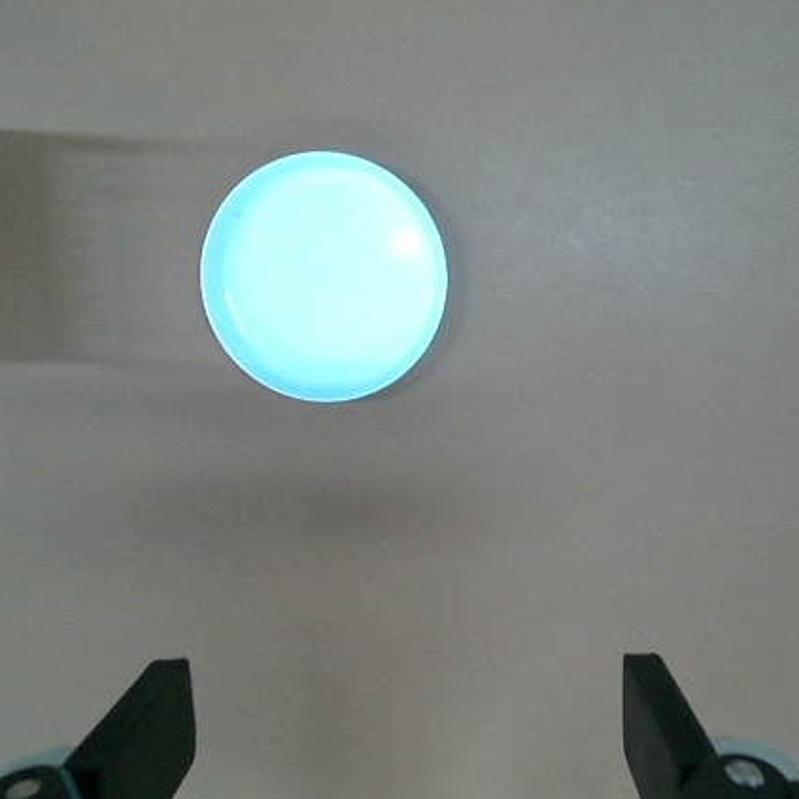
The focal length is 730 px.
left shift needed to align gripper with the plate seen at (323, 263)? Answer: yes
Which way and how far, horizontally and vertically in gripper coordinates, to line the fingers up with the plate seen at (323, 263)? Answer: 87 millimeters to the left, then 120 millimeters up.
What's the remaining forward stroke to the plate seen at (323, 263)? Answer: Approximately 415 millimeters.
